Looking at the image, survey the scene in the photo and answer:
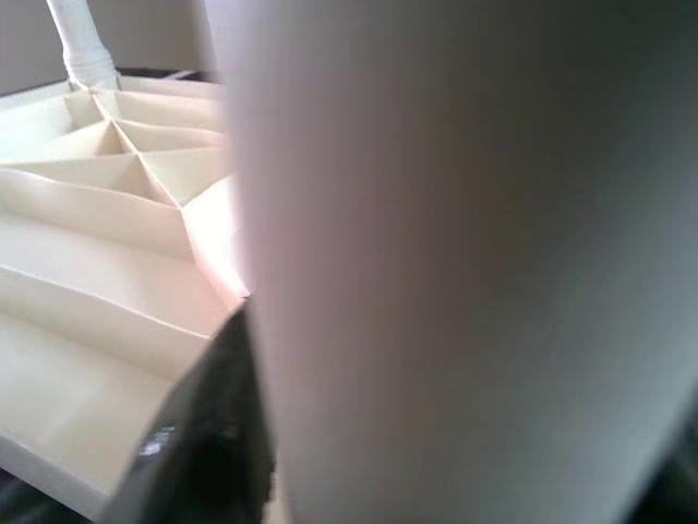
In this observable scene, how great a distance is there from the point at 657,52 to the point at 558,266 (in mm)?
23

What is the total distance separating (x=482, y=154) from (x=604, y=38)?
0.01 metres

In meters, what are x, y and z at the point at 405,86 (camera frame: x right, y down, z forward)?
(0.006, -0.019, 0.049)

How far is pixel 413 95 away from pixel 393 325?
0.03 m

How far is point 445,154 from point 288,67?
0.069 ft

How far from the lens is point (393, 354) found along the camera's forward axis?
6.3cm

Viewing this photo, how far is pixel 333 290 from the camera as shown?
6.2 centimetres

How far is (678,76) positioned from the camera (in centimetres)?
4.1

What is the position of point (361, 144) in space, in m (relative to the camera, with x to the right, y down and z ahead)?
(0.001, -0.013, 0.053)

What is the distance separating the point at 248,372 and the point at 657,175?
5.9 centimetres

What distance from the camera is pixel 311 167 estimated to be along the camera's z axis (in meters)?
0.06

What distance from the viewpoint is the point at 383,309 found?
0.198 ft

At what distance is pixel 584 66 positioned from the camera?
4.3cm

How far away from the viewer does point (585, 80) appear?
0.143ft

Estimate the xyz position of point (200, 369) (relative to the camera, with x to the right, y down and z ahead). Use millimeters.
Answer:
(-24, 18, 70)

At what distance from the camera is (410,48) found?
48mm

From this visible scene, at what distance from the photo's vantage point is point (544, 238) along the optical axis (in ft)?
0.17
